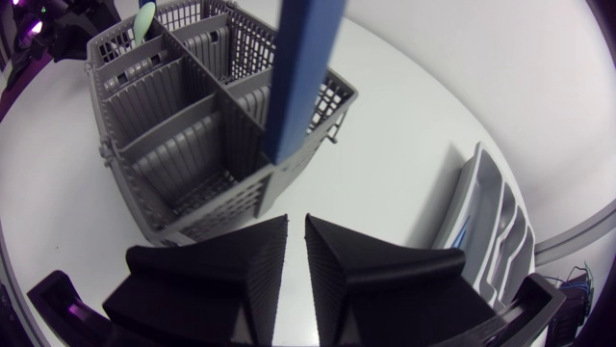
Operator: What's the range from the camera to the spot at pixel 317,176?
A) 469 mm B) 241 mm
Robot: B
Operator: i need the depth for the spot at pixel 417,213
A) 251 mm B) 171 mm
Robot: A
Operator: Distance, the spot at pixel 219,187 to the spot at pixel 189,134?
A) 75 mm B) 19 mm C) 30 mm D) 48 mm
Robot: A
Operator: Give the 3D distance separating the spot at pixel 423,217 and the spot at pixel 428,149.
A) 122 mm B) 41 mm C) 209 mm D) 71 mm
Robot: A
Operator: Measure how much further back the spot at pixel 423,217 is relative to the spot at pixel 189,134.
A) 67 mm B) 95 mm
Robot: B
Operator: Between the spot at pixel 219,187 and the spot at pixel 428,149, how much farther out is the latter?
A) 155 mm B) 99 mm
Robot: B
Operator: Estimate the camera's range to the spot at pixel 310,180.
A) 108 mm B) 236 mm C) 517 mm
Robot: B
